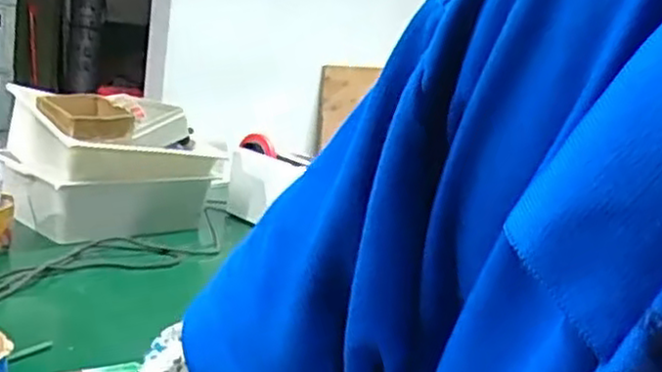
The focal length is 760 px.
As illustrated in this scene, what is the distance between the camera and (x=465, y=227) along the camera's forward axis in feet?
0.828

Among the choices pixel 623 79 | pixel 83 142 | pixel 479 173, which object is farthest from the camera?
pixel 83 142

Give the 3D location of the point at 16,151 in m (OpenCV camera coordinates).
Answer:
(-0.554, -0.060, 1.311)

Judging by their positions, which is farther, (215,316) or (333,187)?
(215,316)

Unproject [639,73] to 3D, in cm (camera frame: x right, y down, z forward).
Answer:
(7.6, -2.8, 19.0)

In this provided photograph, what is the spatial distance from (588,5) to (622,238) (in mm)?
78

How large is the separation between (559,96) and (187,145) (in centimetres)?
122.6

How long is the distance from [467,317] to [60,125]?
109.4 centimetres

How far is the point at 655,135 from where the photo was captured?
0.178 metres

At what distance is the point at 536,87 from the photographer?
0.230m

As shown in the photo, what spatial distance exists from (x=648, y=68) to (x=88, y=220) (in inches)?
46.89

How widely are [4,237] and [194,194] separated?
1.234 feet

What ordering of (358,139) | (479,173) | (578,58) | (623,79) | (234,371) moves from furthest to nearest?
(234,371), (358,139), (479,173), (578,58), (623,79)

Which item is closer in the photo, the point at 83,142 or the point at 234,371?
the point at 234,371

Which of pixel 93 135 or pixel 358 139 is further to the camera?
pixel 93 135

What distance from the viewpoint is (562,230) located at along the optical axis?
7.26 inches

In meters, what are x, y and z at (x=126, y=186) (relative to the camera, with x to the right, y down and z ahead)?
(-0.342, 0.000, 1.257)

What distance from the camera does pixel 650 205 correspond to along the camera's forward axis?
17.7cm

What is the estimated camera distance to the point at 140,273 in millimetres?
1165

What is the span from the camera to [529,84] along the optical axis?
0.759 feet

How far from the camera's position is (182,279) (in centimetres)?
117.0

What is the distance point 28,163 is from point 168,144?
24.3 cm

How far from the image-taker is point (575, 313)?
0.182m
